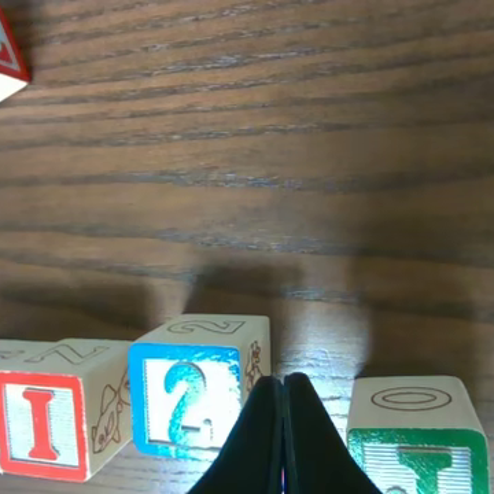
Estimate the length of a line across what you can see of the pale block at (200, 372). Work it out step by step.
Physical span ≈ 3.8 cm
Endpoints: (200, 314), (200, 457)
Apparent span = 457 - 314 = 143 px
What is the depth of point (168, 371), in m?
0.108
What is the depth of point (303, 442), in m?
0.067
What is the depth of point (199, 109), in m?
0.134
